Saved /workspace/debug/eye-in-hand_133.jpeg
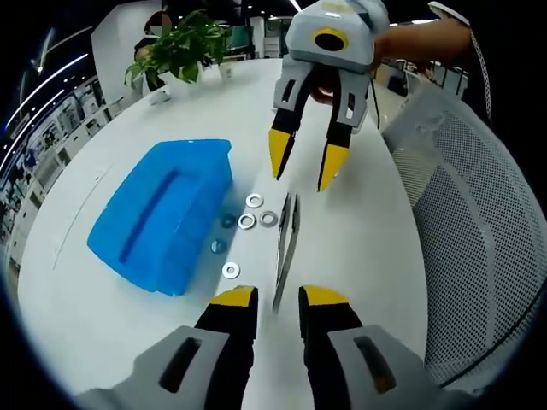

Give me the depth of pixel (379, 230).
Roughly 17.0 cm from the viewpoint.
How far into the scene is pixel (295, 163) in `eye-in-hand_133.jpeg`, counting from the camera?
I'd estimate 23.8 cm.
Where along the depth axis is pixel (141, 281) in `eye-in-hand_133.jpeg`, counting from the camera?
That's 9.0 cm.
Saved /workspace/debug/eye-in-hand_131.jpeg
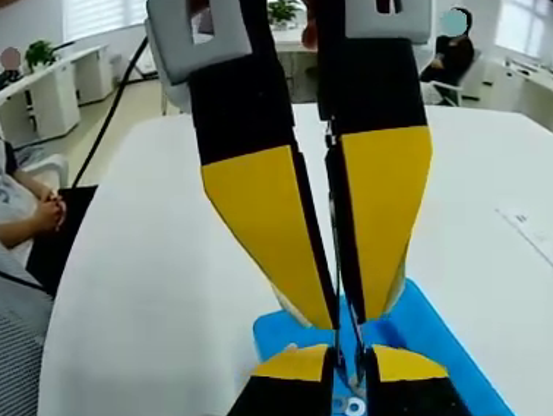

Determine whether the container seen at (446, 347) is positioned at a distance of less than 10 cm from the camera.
no
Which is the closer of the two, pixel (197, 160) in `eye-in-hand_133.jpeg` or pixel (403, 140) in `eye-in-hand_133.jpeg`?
Pixel (197, 160) in `eye-in-hand_133.jpeg` is closest.
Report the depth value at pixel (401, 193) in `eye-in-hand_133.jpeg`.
20.1 cm, roughly.
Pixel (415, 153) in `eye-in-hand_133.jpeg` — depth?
That's 24.7 cm.
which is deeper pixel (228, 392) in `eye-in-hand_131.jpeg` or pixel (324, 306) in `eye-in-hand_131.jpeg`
I'd go with pixel (228, 392) in `eye-in-hand_131.jpeg`.
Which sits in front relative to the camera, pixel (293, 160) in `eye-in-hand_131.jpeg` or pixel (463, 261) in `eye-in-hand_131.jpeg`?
It looks like pixel (293, 160) in `eye-in-hand_131.jpeg` is nearer.
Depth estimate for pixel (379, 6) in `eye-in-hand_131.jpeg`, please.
Approximately 6.4 cm.
